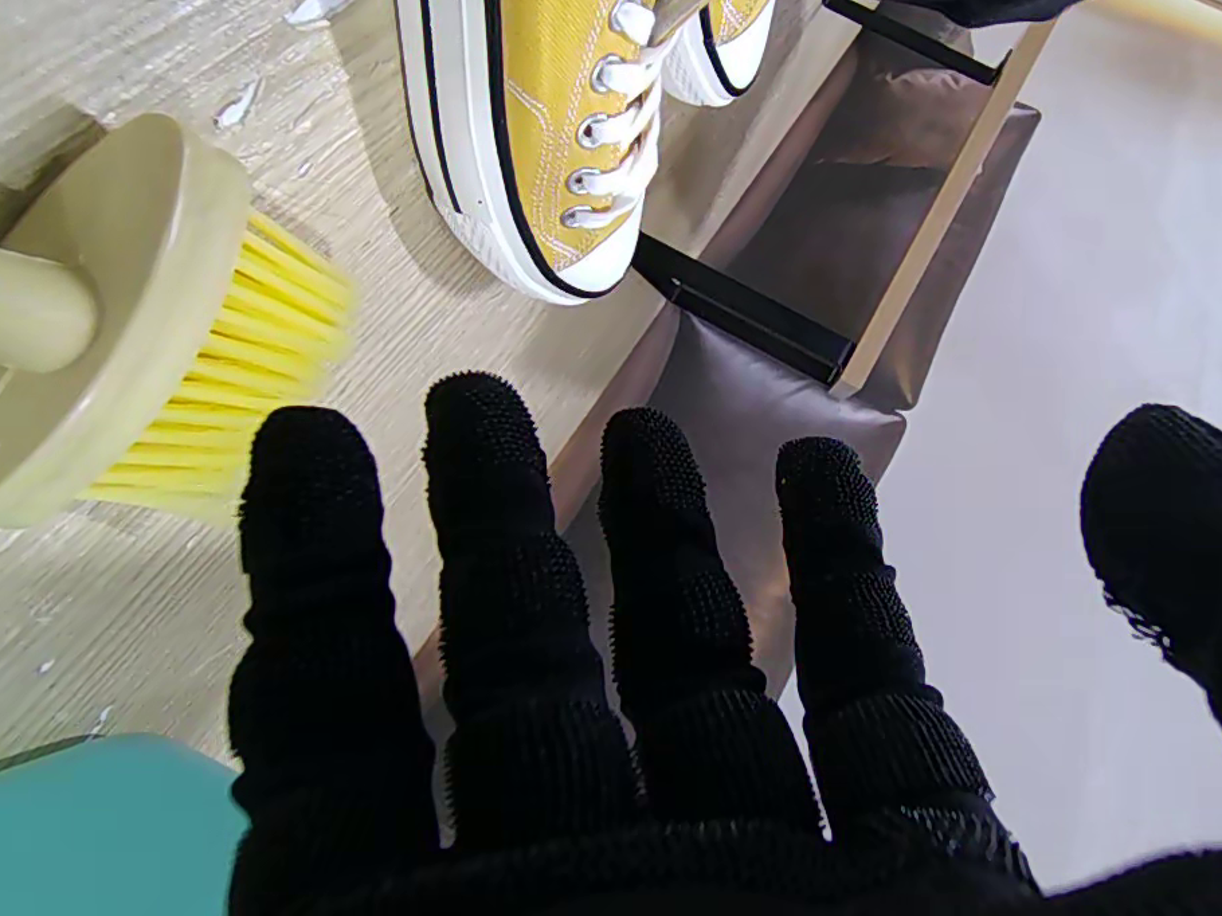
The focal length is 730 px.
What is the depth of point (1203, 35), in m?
0.832
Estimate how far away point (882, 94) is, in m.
0.730
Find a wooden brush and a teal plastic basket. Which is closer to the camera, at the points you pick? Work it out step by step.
Wooden brush: at (85, 339), depth ≈ 13.0 cm
Teal plastic basket: at (19, 823), depth ≈ 17.7 cm
Compare the depths: 13.0 < 17.7
Answer: wooden brush
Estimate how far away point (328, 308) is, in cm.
20.0
